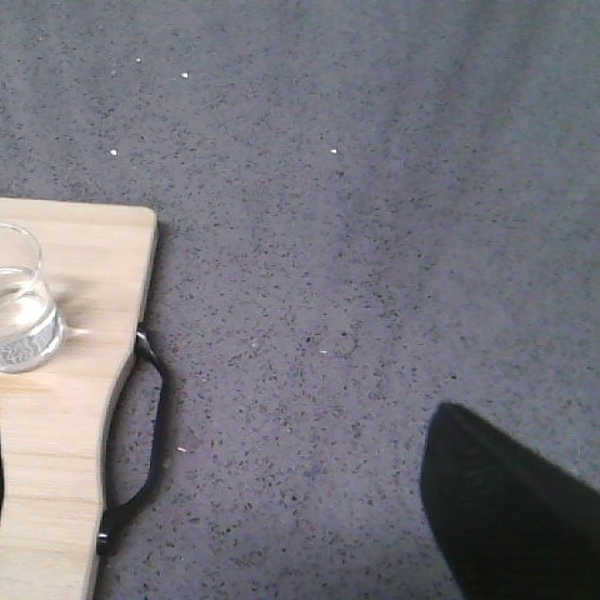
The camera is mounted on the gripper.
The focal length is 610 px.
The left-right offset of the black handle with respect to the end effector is 43 millimeters to the left.
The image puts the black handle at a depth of 272 millimeters.
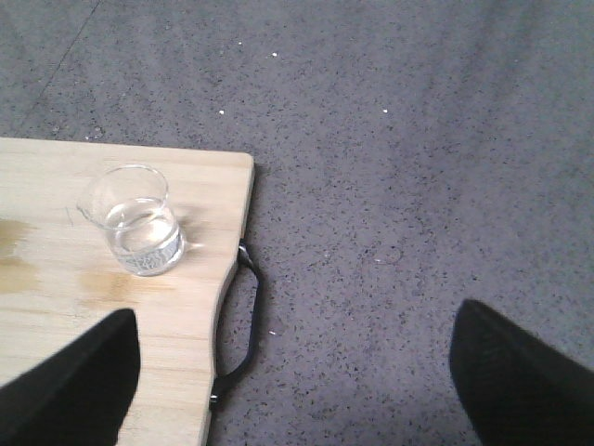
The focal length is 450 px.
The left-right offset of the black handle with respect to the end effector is 44 millimeters to the left.
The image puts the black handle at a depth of 270 millimeters.
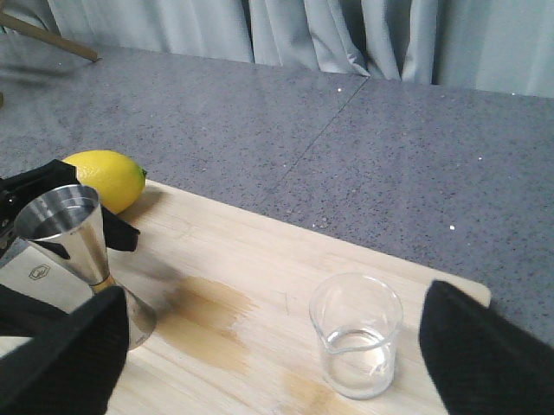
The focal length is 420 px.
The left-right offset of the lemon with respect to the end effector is 150 millimeters to the left.
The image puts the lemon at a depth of 375 millimeters.
